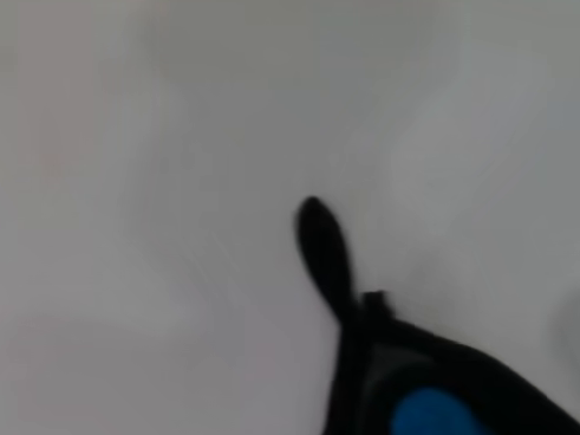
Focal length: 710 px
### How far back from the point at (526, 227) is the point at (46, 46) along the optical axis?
38 millimeters.

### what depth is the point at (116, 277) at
220 millimeters.

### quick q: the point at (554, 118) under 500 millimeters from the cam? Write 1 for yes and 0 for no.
1

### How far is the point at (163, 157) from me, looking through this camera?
231 millimeters.

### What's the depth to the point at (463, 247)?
210 millimeters.

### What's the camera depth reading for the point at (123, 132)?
235 millimeters.

